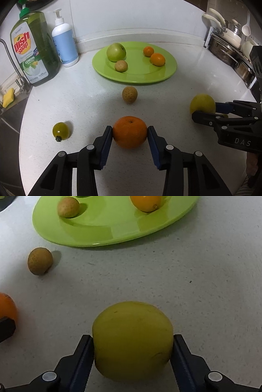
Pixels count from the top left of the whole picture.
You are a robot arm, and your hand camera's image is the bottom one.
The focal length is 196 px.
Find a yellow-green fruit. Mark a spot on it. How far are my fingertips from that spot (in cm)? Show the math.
Where the fingertips would meet: pixel (133, 340), depth ≈ 12.9 cm
Yellow-green fruit: pixel (133, 344), depth ≈ 9.6 cm
Forward = object depth - fingertip depth = 9.6 - 12.9 = -3.3 cm
Right of the fingertips ≈ 0.0 cm
Down from the fingertips ≈ -0.7 cm
Total distance = √(forward² + right² + down²) = √((-3.3)² + 0.0² + (-0.7)²) = 3.4 cm
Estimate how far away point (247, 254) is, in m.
0.167
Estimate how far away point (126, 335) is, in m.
0.097
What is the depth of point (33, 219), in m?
0.219
